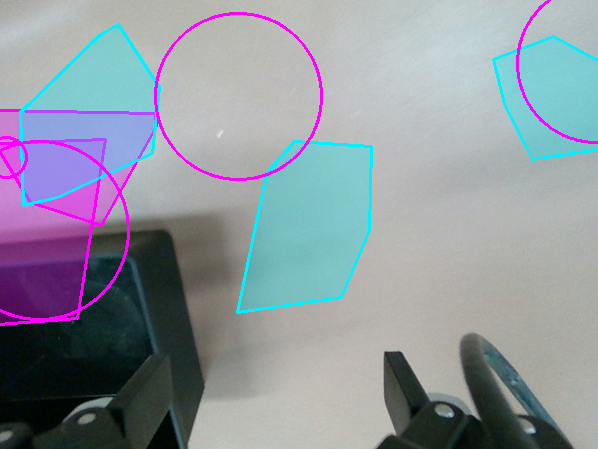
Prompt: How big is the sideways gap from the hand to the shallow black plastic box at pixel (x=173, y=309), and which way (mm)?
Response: Left 123 millimeters

